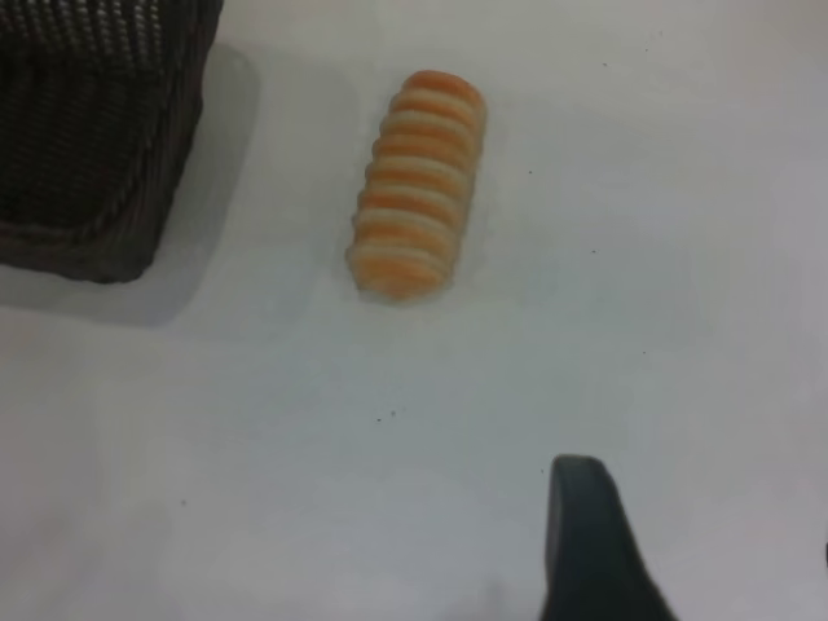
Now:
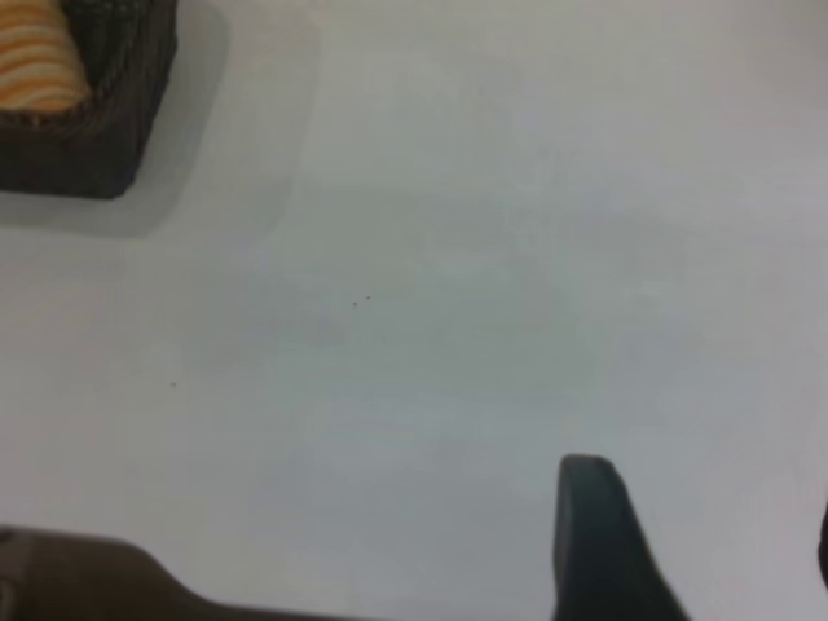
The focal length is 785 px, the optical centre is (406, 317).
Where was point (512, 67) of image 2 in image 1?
[563, 147]
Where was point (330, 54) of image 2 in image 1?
[367, 122]
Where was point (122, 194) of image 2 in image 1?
[138, 277]
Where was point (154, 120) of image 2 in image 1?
[175, 191]
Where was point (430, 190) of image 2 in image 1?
[463, 289]
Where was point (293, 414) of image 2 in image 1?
[302, 542]
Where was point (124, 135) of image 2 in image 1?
[140, 232]
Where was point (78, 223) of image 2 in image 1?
[90, 307]
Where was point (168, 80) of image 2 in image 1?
[193, 144]
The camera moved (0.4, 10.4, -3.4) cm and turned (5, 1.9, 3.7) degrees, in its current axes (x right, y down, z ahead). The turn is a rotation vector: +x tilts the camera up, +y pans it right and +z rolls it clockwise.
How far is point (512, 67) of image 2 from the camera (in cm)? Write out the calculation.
In image 1: (563, 147)
Lens distortion: small
With the camera's turn undone = (563, 147) rotated by (-5, -1.9, -3.7) degrees = (525, 210)
Shift in y = 210 - 67 = 143 px
Pixels from centre = 210 - 317 = -107 px
Depth = (focal length * move down - pixels from centre * move ahead) / shift = (785 * 10.4 - (-107) * (-3.4)) / 143 = (8164 - 363.8) / 143 = 7800.2 / 143 = 54.5 cm
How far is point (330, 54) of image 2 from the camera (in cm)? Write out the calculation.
In image 1: (367, 122)
Lens distortion: small
With the camera's turn undone = (367, 122) rotated by (-5, -1.9, -3.7) degrees = (332, 197)
Shift in y = 197 - 54 = 143 px
Pixels from centre = 197 - 317 = -120 px
Depth = (focal length * move down - pixels from centre * move ahead) / shift = (785 * 10.4 - (-120) * (-3.4)) / 143 = (8164 - 408) / 143 = 7756 / 143 = 54.2 cm
